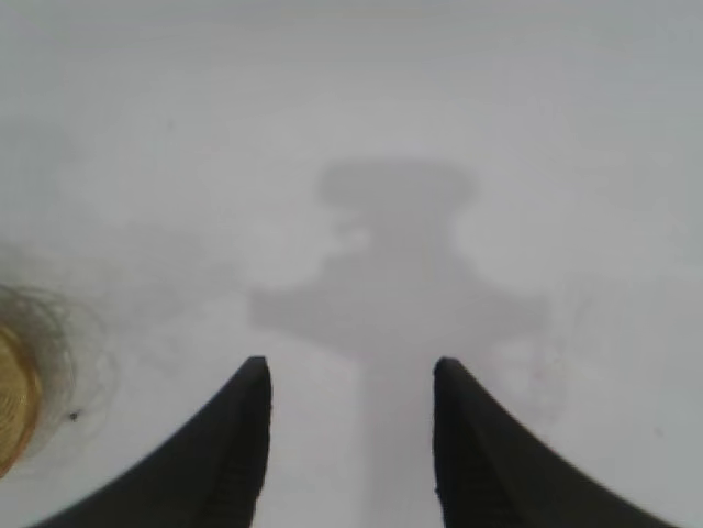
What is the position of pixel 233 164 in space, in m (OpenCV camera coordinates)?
(-0.069, -0.052, 0.328)

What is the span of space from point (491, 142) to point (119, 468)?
0.293 m

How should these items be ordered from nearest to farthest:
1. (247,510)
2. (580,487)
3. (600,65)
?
(580,487)
(247,510)
(600,65)

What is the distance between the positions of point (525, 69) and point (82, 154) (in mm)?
262

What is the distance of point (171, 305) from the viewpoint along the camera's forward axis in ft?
1.095

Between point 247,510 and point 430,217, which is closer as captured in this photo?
point 247,510

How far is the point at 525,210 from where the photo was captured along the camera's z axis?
322 mm

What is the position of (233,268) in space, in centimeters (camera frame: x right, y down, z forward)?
(-7.0, 1.0, 33.0)

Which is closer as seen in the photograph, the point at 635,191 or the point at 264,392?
the point at 264,392

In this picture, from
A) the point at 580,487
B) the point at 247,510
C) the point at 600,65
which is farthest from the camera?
the point at 600,65

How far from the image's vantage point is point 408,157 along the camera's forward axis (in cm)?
32.3

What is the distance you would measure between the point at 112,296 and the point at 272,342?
0.100 m

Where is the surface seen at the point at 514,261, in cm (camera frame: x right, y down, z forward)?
(9.3, 0.5, 32.3)

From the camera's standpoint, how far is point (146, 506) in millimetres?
68

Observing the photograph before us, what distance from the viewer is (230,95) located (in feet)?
1.071

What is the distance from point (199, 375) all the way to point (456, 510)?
259 mm

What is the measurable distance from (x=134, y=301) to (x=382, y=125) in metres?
0.179

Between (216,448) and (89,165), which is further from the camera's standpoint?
(89,165)

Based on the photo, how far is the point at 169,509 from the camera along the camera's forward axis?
6.8cm

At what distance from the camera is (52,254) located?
33.8 centimetres

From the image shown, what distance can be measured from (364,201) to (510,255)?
90mm

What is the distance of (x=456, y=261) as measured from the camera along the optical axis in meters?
0.324

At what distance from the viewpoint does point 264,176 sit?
1.073 ft
